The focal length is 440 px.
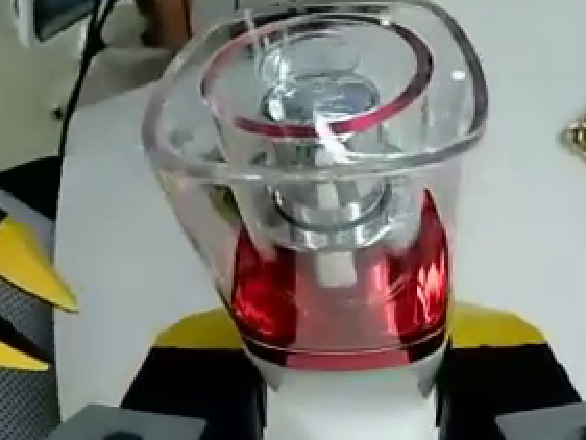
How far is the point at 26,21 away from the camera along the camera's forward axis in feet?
3.555

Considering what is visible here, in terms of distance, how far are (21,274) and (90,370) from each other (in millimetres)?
91

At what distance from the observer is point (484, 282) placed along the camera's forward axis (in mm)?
209

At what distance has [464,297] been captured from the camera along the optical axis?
20.8cm

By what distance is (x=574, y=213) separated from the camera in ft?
0.709

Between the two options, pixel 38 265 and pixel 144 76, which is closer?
pixel 38 265

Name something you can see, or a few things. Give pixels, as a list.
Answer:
- clear square cap (315,107)

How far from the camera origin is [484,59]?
0.302 metres

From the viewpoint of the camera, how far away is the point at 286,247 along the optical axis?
0.074 m

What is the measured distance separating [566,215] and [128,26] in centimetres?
202.3

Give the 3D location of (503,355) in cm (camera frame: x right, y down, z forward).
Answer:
(4.3, 3.1, 8.3)

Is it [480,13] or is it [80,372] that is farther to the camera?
[480,13]

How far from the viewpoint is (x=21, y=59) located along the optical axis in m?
1.988

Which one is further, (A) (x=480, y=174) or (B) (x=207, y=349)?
(A) (x=480, y=174)

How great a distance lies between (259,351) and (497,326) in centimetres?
5.5

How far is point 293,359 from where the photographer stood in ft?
0.266

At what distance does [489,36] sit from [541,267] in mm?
215

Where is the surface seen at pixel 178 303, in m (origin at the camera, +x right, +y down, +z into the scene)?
(-0.063, 0.048, 0.236)
